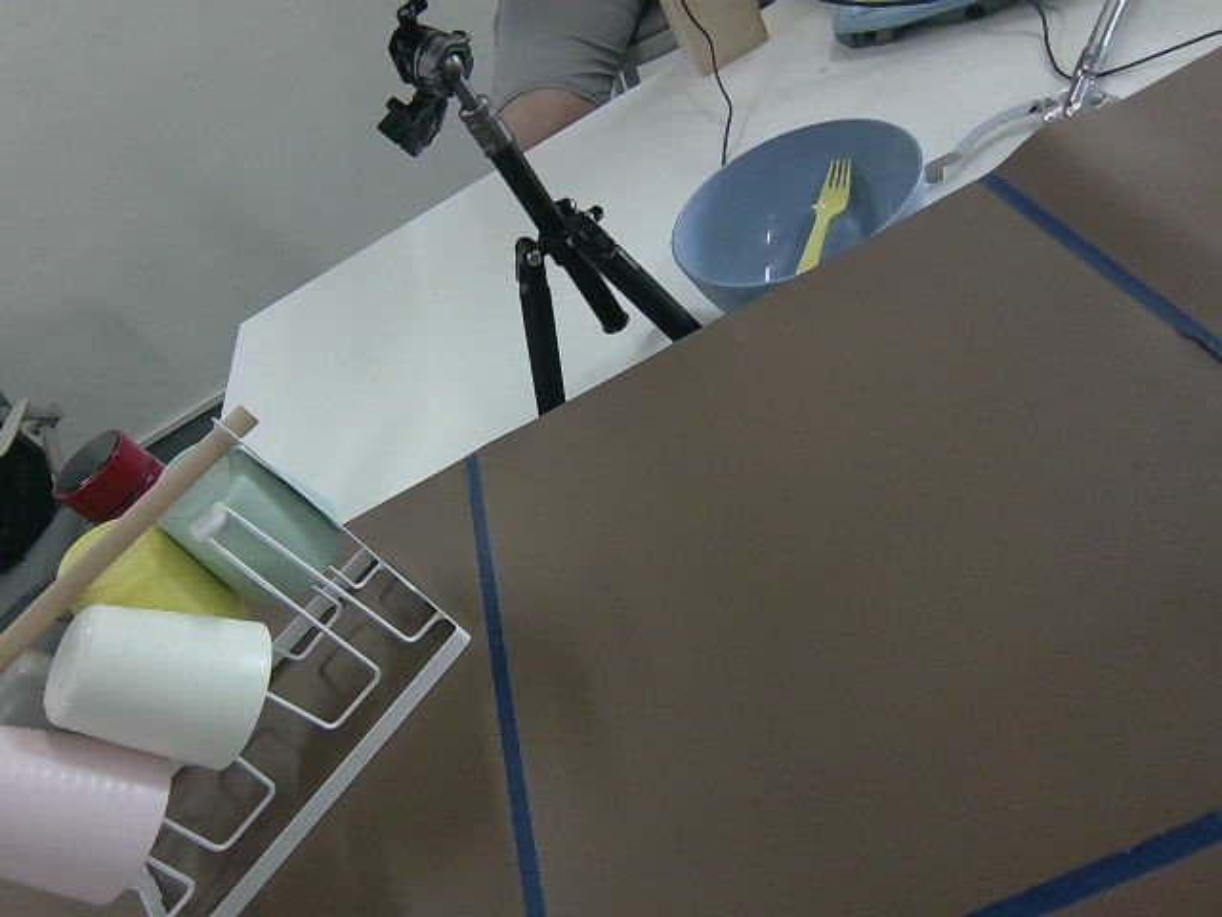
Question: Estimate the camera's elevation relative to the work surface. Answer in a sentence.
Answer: It's 14.7 inches up.

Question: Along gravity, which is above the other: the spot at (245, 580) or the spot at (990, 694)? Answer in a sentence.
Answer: The spot at (245, 580) is higher.

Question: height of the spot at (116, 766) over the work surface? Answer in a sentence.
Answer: It's 4.4 inches up.

